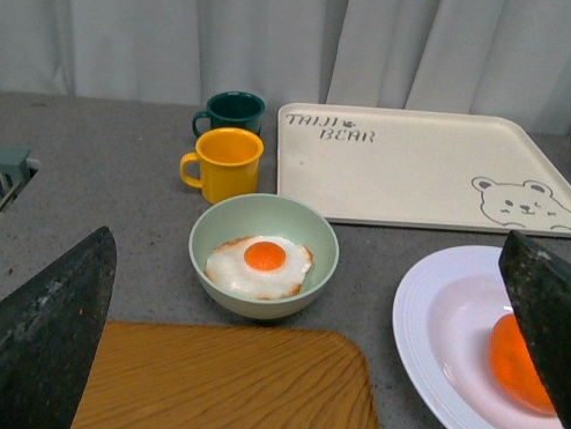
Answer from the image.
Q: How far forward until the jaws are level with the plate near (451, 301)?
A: 8.6 inches.
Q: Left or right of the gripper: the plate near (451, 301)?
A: For the plate near (451, 301), it's right.
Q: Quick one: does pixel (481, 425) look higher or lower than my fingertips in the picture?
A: In the picture, pixel (481, 425) appears lower than the fingertips.
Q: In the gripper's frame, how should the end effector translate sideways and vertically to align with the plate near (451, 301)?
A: You'd move 6.4 inches to the right and 10.0 inches down.
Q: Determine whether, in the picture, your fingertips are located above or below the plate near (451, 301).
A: In the picture, the fingertips are above the plate near (451, 301).
